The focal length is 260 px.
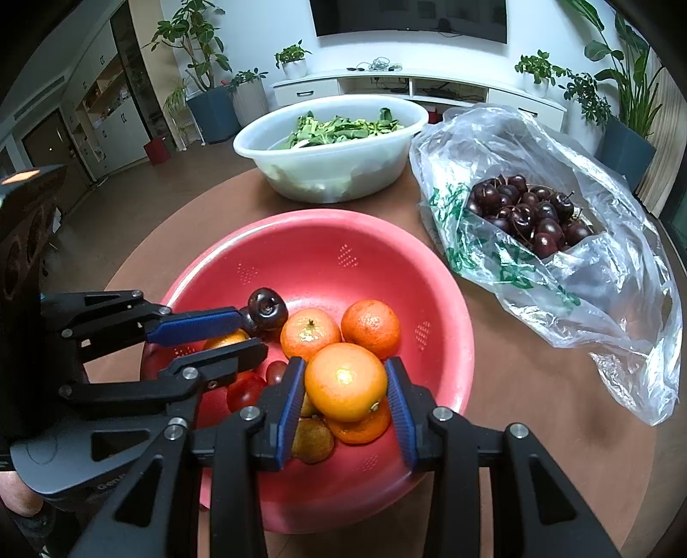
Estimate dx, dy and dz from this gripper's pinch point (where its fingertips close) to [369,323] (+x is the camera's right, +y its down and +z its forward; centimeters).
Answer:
(1.3, -2.2, 1.8)

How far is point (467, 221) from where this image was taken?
17.2 centimetres

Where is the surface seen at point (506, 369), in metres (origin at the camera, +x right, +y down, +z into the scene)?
(0.112, 0.049, 0.153)

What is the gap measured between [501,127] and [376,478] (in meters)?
0.28

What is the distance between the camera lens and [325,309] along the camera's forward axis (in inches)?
7.74

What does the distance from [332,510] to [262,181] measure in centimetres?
38.1

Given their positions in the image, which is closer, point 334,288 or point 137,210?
point 334,288

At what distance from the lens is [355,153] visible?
210 millimetres

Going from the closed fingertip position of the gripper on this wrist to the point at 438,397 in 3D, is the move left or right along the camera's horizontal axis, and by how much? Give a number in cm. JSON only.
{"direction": "right", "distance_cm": 3.9}

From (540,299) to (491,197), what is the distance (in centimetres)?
11.7

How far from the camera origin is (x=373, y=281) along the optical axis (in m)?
0.18

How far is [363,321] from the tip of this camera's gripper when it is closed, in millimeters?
32

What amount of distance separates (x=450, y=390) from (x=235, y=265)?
0.538 feet

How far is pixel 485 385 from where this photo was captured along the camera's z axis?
150 mm

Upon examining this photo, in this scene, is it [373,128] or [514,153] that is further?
[373,128]

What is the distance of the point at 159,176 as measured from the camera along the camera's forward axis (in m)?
1.80

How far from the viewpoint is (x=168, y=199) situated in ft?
4.75

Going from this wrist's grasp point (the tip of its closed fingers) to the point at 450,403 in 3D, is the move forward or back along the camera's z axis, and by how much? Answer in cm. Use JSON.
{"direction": "back", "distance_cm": 3.1}

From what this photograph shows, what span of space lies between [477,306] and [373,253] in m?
0.09

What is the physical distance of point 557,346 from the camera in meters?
0.13

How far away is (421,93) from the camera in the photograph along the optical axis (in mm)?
1296

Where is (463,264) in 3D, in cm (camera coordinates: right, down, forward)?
(8.5, -2.4, 17.3)

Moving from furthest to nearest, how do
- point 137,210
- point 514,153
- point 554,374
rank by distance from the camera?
1. point 137,210
2. point 514,153
3. point 554,374

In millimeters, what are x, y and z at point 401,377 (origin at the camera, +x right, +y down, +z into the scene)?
(23, 32, 101)

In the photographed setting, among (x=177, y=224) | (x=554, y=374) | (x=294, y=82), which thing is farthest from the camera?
(x=294, y=82)

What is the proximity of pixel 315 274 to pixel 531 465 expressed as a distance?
0.592 ft

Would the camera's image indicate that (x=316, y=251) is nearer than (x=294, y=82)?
Yes
